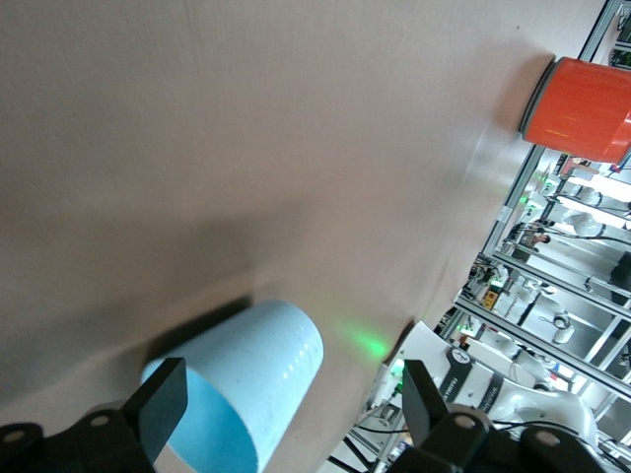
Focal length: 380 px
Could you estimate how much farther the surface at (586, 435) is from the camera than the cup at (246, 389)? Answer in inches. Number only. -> 20.3
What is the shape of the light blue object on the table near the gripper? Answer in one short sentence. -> It is roughly a hollow cylinder.
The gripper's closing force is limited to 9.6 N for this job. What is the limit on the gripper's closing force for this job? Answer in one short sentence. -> The closing force is limited to 9.6 N.
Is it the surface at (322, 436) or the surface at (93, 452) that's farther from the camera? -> surface at (322, 436)
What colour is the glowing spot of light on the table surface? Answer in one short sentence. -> The spot of light is green.
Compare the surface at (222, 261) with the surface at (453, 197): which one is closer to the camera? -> surface at (222, 261)
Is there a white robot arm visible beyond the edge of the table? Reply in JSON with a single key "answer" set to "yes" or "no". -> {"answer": "yes"}
